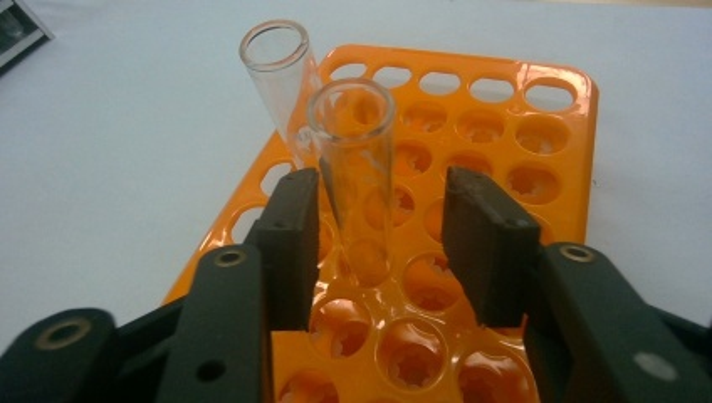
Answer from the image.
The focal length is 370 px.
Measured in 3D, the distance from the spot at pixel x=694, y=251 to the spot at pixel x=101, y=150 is 34 centimeters.
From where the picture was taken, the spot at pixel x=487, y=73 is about 16 centimeters away.
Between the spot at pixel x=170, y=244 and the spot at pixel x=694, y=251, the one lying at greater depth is the spot at pixel x=170, y=244.
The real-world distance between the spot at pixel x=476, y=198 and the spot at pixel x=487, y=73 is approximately 10 centimeters.
